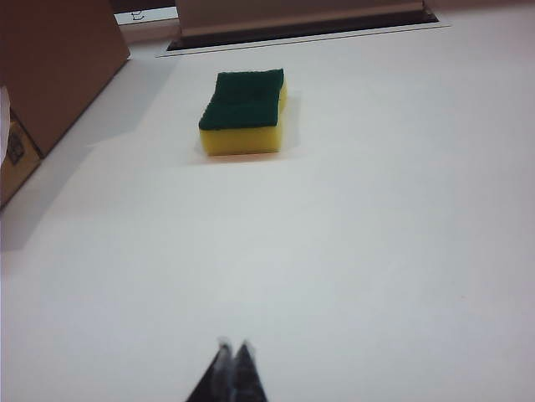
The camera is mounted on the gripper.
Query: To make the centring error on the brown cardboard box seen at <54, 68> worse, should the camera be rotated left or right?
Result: Right.
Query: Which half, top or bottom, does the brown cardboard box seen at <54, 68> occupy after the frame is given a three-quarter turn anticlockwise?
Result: Top.
